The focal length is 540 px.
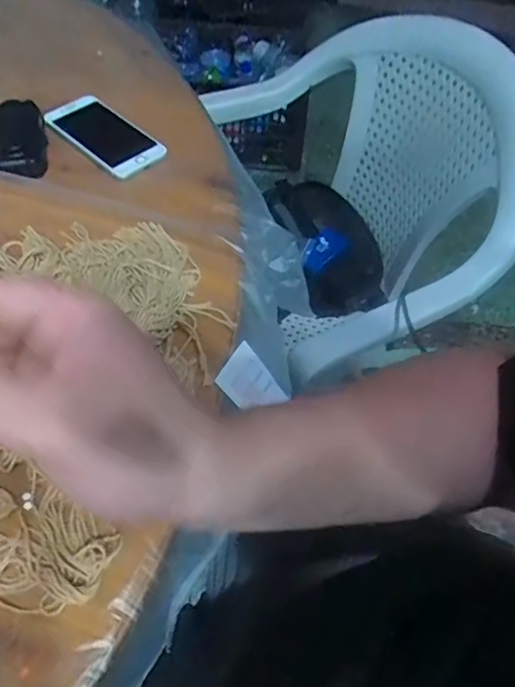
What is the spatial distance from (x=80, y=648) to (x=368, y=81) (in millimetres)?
809

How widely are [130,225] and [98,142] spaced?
0.126m

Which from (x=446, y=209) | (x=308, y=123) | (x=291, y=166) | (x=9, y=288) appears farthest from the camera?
(x=291, y=166)

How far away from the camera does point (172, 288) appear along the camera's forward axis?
438 millimetres

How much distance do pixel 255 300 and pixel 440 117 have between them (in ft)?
1.604

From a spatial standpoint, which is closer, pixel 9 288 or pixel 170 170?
pixel 9 288

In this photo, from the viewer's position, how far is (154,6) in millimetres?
1534

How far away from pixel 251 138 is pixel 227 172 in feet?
3.502

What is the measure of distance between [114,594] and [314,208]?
785 mm

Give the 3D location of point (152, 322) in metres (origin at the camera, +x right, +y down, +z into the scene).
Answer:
(-0.080, -0.017, 0.414)

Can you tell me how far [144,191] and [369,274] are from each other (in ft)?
1.682

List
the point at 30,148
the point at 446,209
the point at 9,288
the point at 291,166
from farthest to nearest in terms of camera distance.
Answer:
the point at 291,166 → the point at 446,209 → the point at 30,148 → the point at 9,288

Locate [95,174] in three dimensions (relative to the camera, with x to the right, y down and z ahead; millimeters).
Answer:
(-158, -164, 525)

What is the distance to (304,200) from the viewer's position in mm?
977

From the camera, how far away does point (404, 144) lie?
32.79 inches

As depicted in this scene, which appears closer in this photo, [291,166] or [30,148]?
[30,148]

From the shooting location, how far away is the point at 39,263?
450 millimetres

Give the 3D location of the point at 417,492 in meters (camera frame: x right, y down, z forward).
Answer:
(0.094, 0.088, 0.317)

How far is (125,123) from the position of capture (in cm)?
56.8

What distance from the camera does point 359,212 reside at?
93.1 cm

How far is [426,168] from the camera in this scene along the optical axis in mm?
809

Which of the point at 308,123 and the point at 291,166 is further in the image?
the point at 291,166

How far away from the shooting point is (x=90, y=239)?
47.4cm
